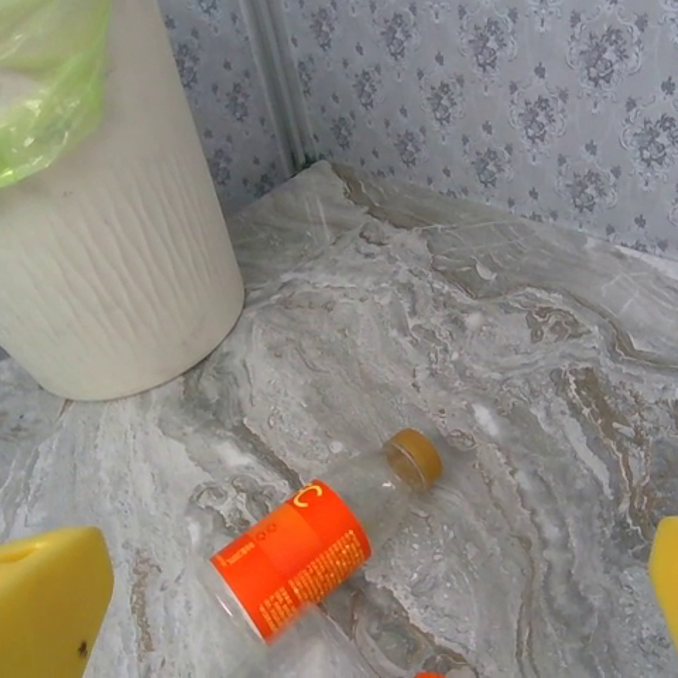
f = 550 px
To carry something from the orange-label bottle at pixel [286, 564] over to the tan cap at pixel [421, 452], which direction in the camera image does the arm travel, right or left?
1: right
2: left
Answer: 1: right
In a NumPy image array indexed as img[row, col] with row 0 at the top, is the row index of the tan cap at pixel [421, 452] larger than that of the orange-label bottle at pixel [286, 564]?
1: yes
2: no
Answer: 2: no
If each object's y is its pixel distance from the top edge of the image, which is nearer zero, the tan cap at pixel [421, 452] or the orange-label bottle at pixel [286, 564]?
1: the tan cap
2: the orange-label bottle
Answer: 1: the tan cap
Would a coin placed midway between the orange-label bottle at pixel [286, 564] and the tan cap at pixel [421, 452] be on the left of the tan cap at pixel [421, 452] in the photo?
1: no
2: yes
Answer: 2: yes
